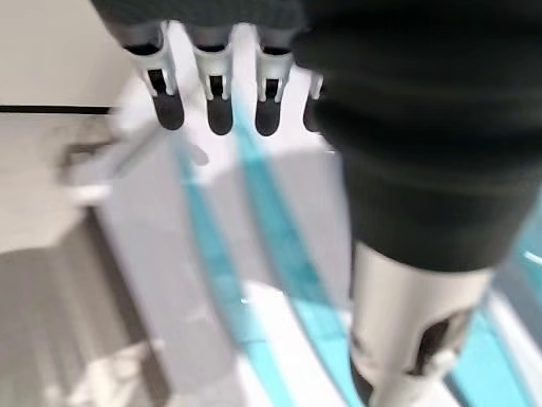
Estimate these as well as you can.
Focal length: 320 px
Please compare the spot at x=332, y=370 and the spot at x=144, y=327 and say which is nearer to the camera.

spot at x=332, y=370

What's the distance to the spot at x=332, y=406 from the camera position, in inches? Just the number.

11.5

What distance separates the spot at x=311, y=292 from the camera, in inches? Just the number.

11.7

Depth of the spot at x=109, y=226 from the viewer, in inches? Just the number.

22.6

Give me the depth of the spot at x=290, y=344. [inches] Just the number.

12.5

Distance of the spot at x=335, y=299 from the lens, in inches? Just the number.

11.1

